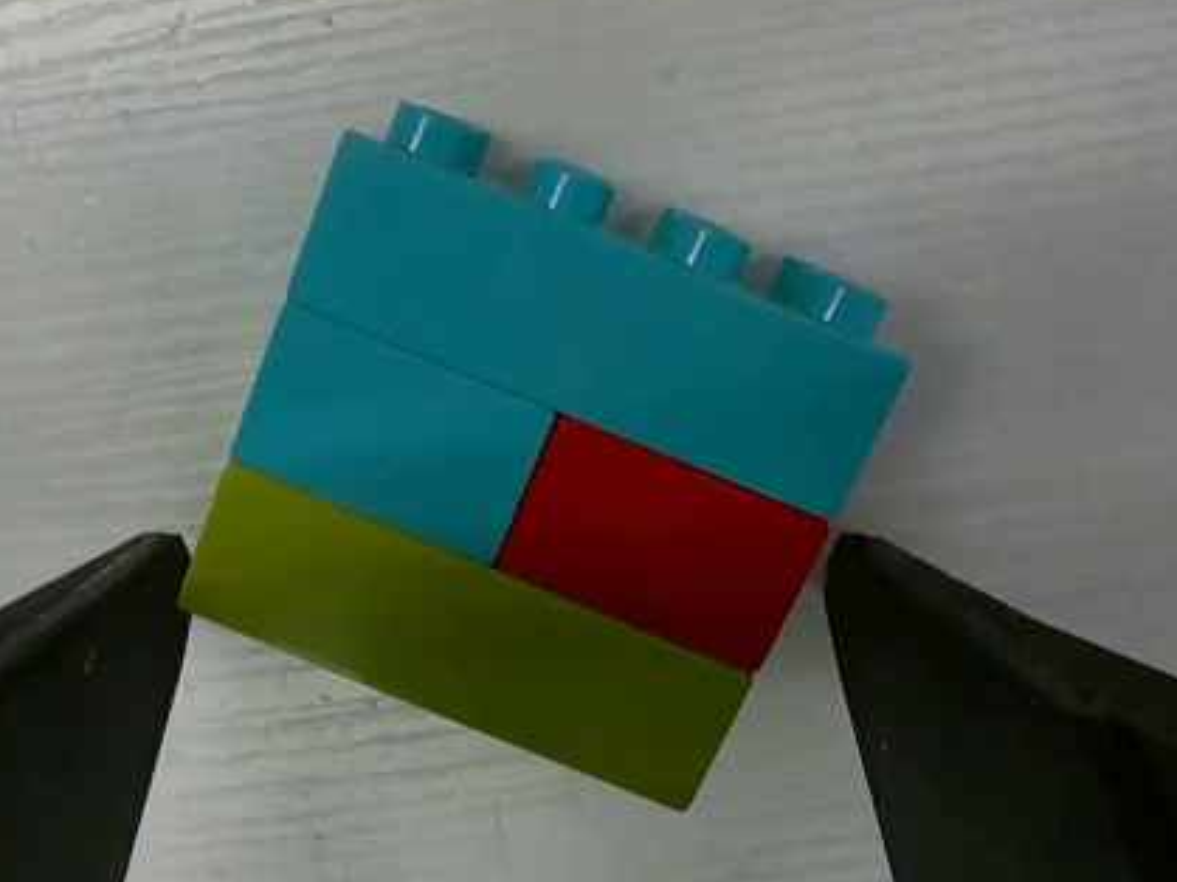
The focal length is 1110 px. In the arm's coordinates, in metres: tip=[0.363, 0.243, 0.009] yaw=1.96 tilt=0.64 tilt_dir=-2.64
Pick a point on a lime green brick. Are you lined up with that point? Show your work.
Lime green brick: at (435, 629)
Where the gripper would land if lowered vertically: (503, 562)
Gap right in the picture ≈ -0.006 m
Gap up in the picture ≈ -0.001 m
Picture right, in the arm's axes = (cos(yaw), sin(yaw)) = (cos(1.96), sin(1.96)) = (-0.379, 0.925)
Picture up, in the arm's axes = (-sin(yaw), cos(yaw)) = (-0.925, -0.379)
Move = gap right * picture right + gap up * picture up = -0.006 * (-0.379, 0.925) + (-0.001) * (-0.925, -0.379) = (0.003, -0.005) m
New position = tip + move = (0.363, 0.243) + (0.003, -0.005) = (0.366, 0.238) m
Distance to move = sqrt(0.003^2 + (-0.005)^2) = 0.006 m
Lined up (within 0.02 m)? 0.006 < 0.02, so yes
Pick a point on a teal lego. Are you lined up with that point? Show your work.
Teal lego: at (359, 424)
Where the gripper would land if lowered vertically: (503, 562)
Gap right in the picture ≈ -0.014 m
Gap up in the picture ≈ 0.024 m
Picture right, in the arm's axes = (cos(yaw), sin(yaw)) = (cos(1.96), sin(1.96)) = (-0.379, 0.925)
Picture up, in the arm's axes = (-sin(yaw), cos(yaw)) = (-0.925, -0.379)
Move = gap right * picture right + gap up * picture up = -0.014 * (-0.379, 0.925) + 0.024 * (-0.925, -0.379) = (-0.017, -0.022) m
New position = tip + move = (0.363, 0.243) + (-0.017, -0.022) = (0.346, 0.221) m
Distance to move = sqrt((-0.017)^2 + (-0.022)^2) = 0.028 m
Lined up (within 0.02 m)? 0.028 >= 0.02, so no
